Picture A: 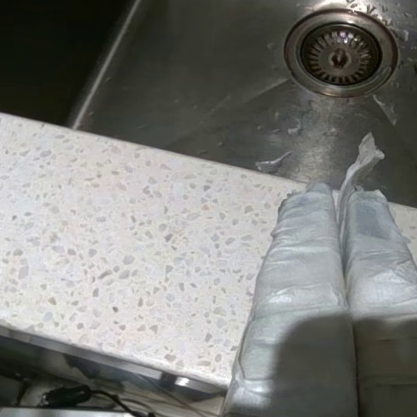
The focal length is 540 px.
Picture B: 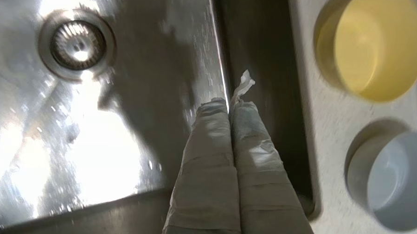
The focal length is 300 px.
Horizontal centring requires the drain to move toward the right.
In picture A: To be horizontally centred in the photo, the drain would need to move left.
